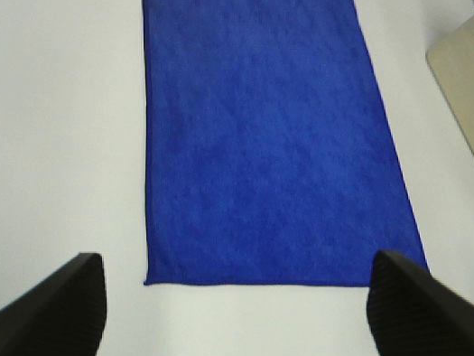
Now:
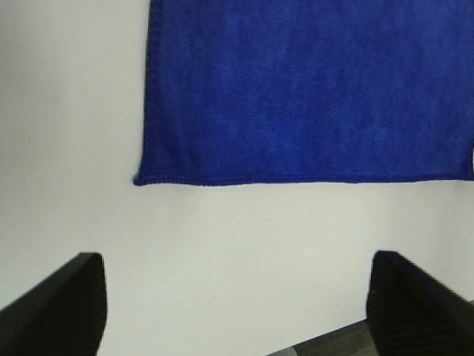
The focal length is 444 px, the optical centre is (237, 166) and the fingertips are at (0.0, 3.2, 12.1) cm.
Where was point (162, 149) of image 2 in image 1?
[159, 262]
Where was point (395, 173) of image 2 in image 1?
[351, 279]
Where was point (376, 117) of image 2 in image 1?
[319, 239]
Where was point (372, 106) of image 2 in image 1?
[312, 231]
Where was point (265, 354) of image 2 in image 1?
out of view
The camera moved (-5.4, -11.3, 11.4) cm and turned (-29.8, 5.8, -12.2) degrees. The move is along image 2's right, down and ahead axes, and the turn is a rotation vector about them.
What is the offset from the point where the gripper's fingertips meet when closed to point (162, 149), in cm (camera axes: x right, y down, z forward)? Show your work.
Same point in image 1: (159, 262)
Lens distortion: small
Without the rotation = (159, 262) rotated by (29.8, -5.8, 12.2) degrees = (113, 1)
Disparity in y = 1 - 149 = -148 px
Pixels from centre = 1 - 166 = -165 px
Depth = (focal length × move down - pixels from centre × move ahead) / disparity = (444 × (-11.3) - (-165) × 11.4) / (-148) = (-5017.2 - (-1881)) / (-148) = -3136.2 / (-148) = 21.2 cm
Right of the camera = (x - centre x) × depth / focal length = (162 - 237) × 21.2 / 444 = -3.6 cm
Down from the camera = (y - centre y) × depth / focal length = (149 - 166) × 21.2 / 444 = -0.8 cm
Offset = (right, down, depth) - fingertips = (-3.6, -0.8, 21.2) - (0.0, 3.2, 12.1) = (-3.6, -4.0, 9.1) cm
Would the fingertips close on that exact spot? no
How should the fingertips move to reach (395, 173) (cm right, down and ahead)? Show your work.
Same point in image 1: (351, 279)
Lens distortion: small
Without the rotation = (351, 279) rotated by (29.8, -5.8, 12.2) degrees = (302, 61)
Disparity in y = 61 - 173 = -112 px
Pixels from centre = 61 - 166 = -105 px
Depth = (focal length × move down - pixels from centre × move ahead) / disparity = (444 × (-11.3) - (-105) × 11.4) / (-112) = (-5017.2 - (-1197)) / (-112) = -3820.2 / (-112) = 34.1 cm
Right of the camera = (x - centre x) × depth / focal length = (395 - 237) × 34.1 / 444 = 12.1 cm
Down from the camera = (y - centre y) × depth / focal length = (173 - 166) × 34.1 / 444 = 0.5 cm
Offset = (right, down, depth) - fingertips = (12.1, 0.5, 34.1) - (0.0, 3.2, 12.1) = (12.1, -2.7, 22.0) cm
Would the fingertips close on that exact spot? no
